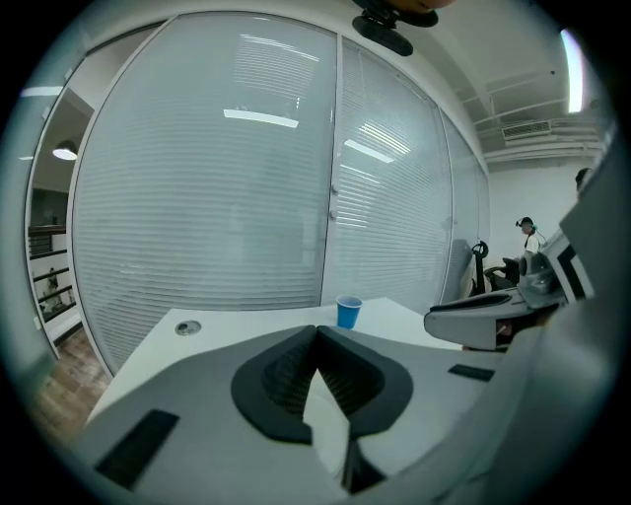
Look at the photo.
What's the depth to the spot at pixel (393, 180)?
0.615 m
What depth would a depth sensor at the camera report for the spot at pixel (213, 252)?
0.399 m
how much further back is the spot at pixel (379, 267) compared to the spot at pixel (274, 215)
0.176 m
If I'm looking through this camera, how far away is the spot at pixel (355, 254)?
0.577 m
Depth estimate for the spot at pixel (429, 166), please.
0.727 m
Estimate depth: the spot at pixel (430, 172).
0.735 m
